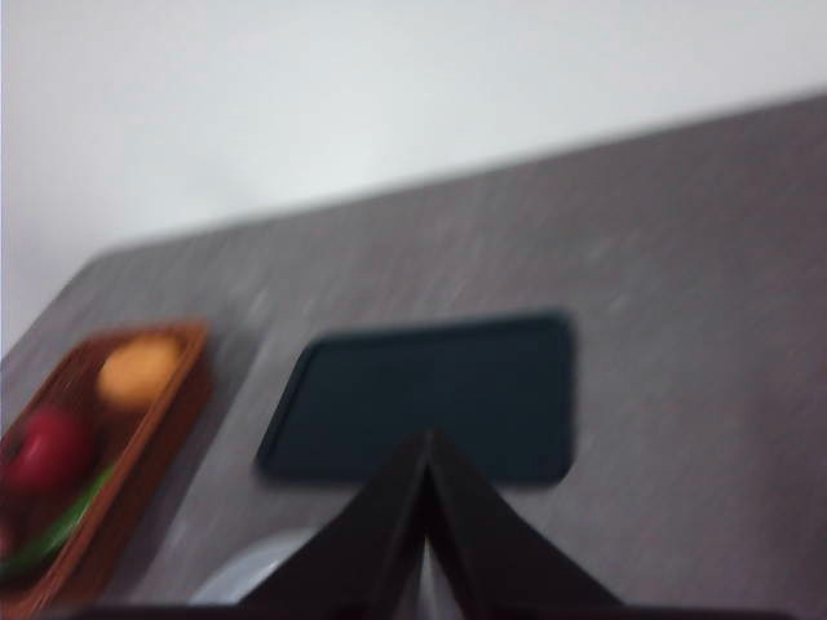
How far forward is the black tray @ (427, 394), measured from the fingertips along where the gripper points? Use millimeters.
325 mm
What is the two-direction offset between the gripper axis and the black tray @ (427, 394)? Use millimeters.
right by 2 mm / down by 172 mm
